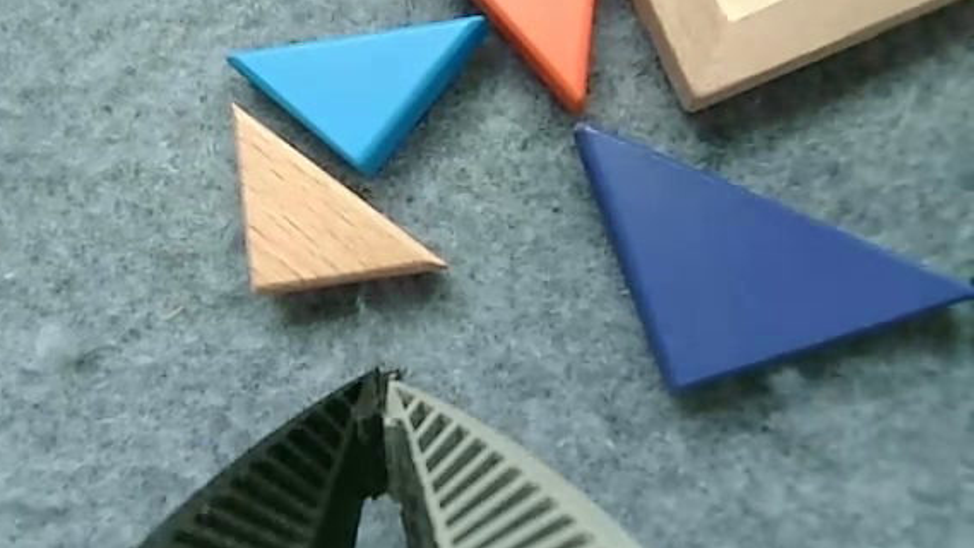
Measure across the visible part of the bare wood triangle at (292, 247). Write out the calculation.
Real span ≈ 2.3 cm
Opposite edges: (260, 291), (340, 184)
Apparent span = √((340 − 260)² + (291 − 184)²) = 134 px
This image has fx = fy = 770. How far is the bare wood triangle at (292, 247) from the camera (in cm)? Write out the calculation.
Depth = focal length × real span ÷ apparent span = 770 × 2.3 ÷ 134 = 13.2 cm
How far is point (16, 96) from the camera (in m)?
0.156
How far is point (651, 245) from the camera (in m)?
0.125
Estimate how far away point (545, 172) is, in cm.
13.8
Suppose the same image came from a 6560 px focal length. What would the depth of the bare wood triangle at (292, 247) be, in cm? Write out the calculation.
Depth = focal length × real span ÷ apparent span = 6560 × 2.3 ÷ 134 = 112.6 cm
